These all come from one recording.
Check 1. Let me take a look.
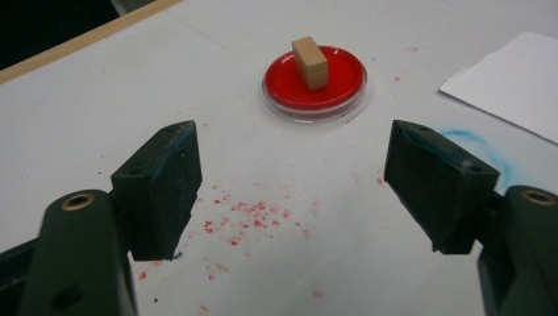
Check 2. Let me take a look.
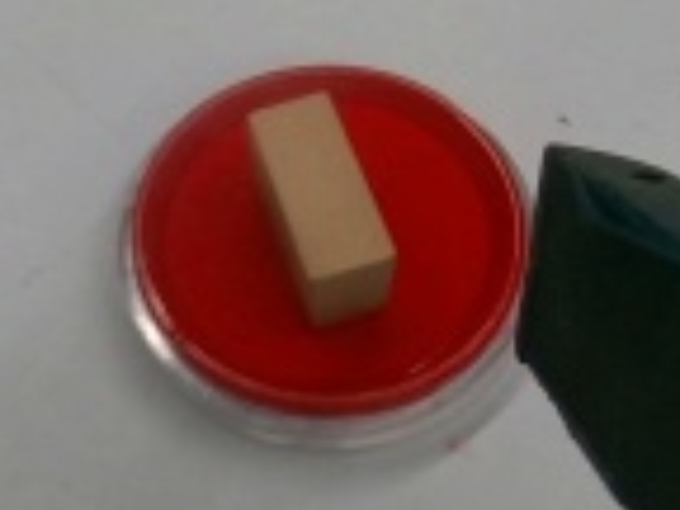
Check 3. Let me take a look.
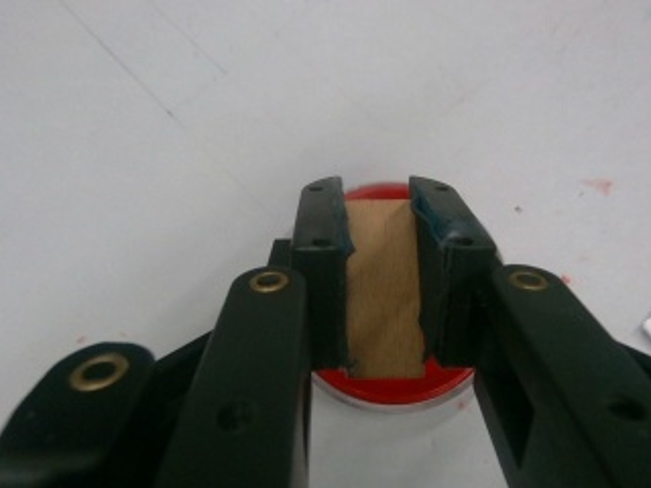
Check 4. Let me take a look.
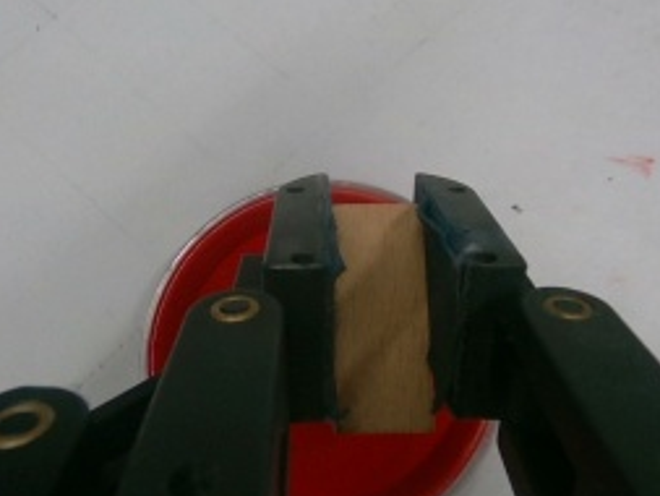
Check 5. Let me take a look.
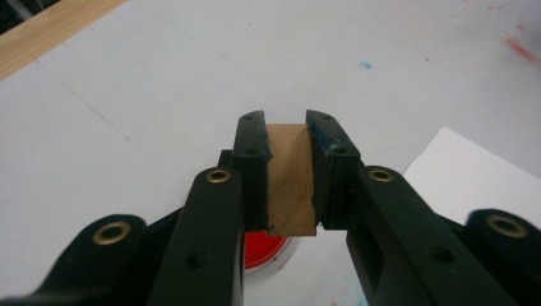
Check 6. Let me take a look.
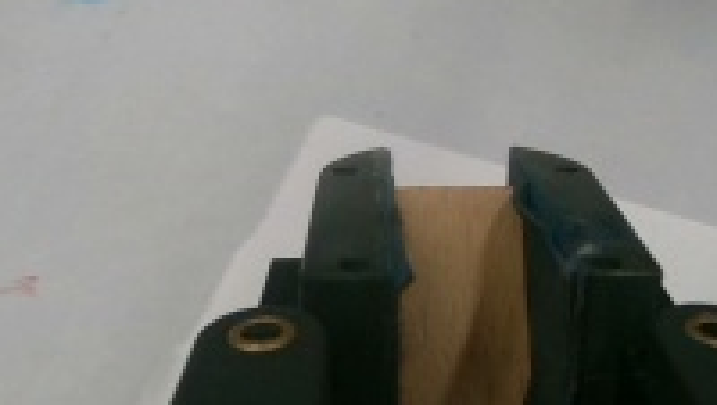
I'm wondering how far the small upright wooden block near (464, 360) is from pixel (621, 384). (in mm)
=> ~19 mm
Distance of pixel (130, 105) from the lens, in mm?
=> Approximately 227 mm.
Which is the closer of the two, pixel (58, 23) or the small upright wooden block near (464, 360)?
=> It's the small upright wooden block near (464, 360).
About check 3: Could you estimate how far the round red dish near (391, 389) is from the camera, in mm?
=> Estimated at 140 mm.
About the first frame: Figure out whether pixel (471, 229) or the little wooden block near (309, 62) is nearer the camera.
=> The nearer one is pixel (471, 229).
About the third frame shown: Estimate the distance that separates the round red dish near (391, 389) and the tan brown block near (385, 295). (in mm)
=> I'd say 57 mm.
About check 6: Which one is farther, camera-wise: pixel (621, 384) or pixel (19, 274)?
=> Looks like pixel (19, 274).
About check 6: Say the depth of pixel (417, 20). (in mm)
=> 230 mm, roughly.
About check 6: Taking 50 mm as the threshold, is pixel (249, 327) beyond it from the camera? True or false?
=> true
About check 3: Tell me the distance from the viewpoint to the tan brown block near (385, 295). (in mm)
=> I'd estimate 95 mm.
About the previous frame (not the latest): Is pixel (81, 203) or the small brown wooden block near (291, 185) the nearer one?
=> The nearer one is the small brown wooden block near (291, 185).
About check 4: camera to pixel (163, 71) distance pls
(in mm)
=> I'd estimate 157 mm.
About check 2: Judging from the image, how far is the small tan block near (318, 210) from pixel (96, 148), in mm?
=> Straight line: 71 mm.
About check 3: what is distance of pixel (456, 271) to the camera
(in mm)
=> The camera is 82 mm from pixel (456, 271).
